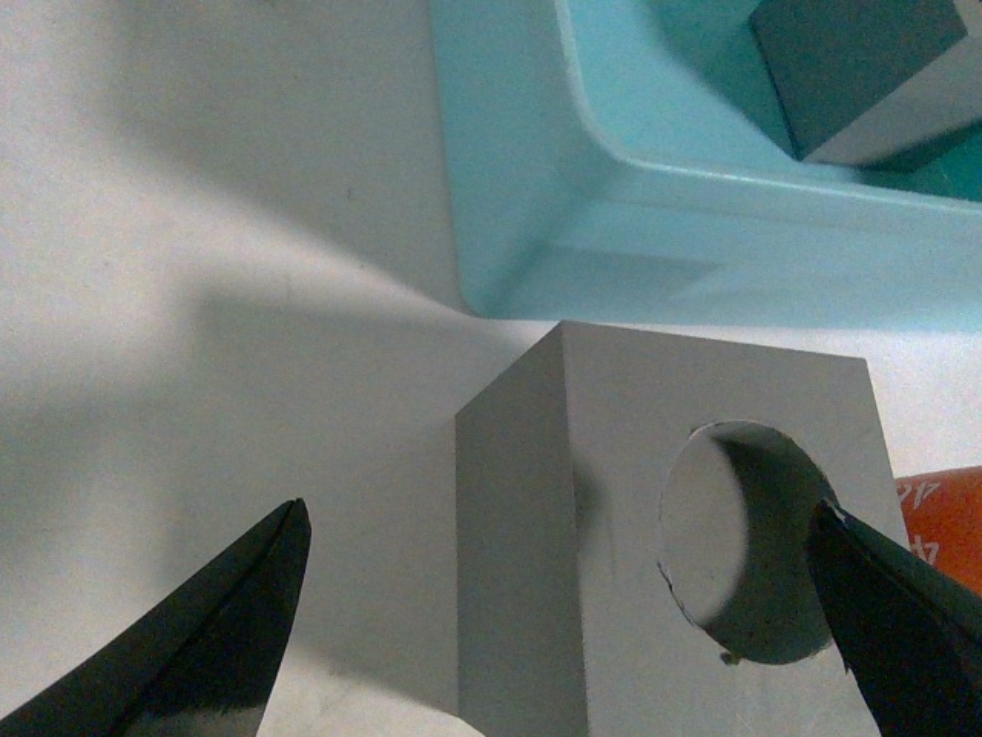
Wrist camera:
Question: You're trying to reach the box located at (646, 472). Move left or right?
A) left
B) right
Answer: B)

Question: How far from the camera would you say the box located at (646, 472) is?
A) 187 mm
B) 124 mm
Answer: B)

